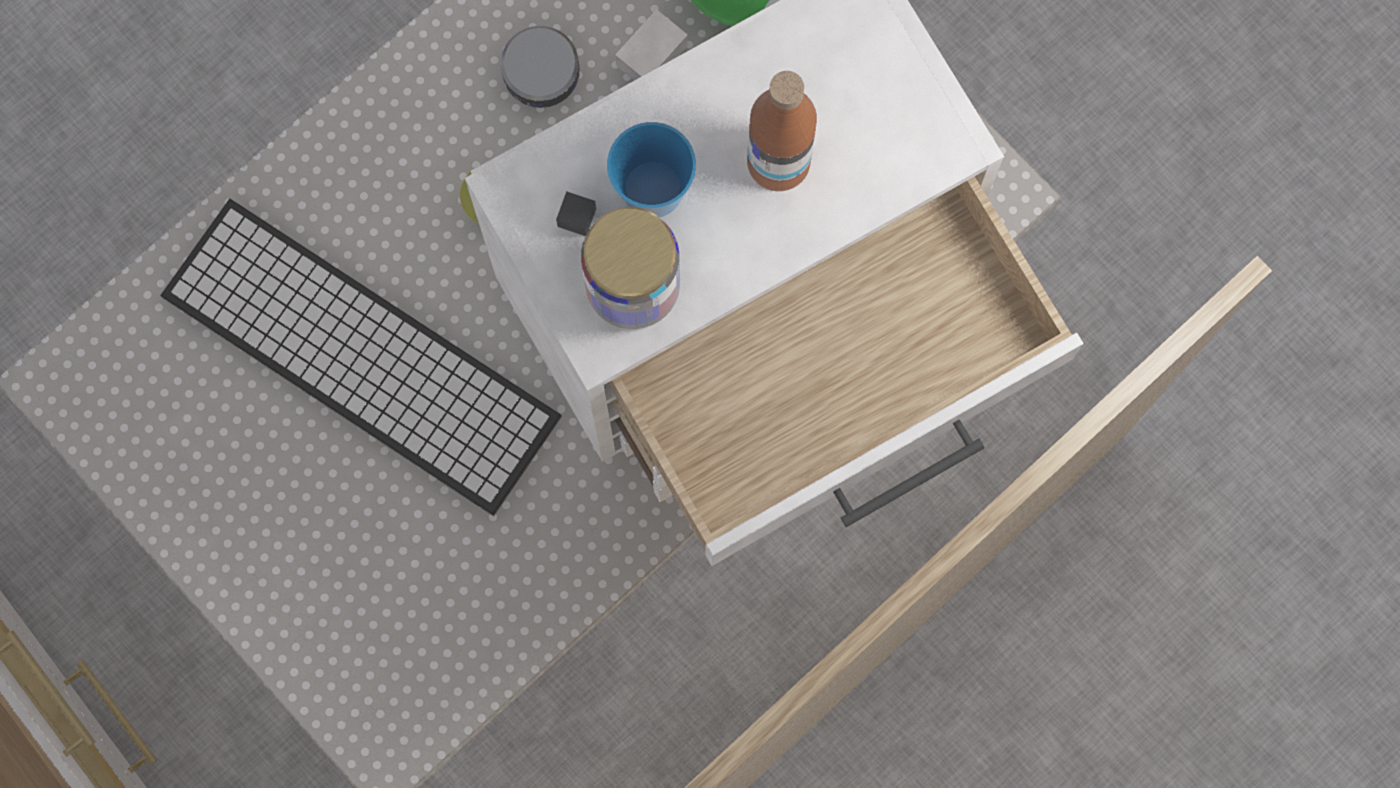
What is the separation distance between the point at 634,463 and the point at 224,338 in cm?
46.1

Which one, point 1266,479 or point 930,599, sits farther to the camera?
point 1266,479

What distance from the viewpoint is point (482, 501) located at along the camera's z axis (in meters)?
2.895

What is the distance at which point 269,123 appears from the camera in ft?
11.889

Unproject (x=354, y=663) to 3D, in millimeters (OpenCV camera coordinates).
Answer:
(-364, 284, 2877)

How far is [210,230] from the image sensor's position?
9.681 ft

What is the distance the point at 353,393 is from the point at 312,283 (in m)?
0.129

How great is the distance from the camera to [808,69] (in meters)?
2.580

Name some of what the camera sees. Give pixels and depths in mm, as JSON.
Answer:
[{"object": "block", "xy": [651, 46], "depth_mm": 2964}, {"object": "jar", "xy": [631, 268], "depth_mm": 2410}]

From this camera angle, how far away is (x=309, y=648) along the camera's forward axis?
2.880 metres

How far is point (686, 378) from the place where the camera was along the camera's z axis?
2.619 meters

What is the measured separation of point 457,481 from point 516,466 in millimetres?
65

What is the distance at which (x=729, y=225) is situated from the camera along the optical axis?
2.551m

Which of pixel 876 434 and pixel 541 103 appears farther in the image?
pixel 541 103

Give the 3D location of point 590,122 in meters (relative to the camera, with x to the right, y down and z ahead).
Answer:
(-0.103, -0.256, 2.570)

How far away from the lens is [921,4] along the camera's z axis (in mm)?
3656

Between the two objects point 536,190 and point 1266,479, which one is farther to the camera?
point 1266,479

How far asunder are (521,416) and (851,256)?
460mm
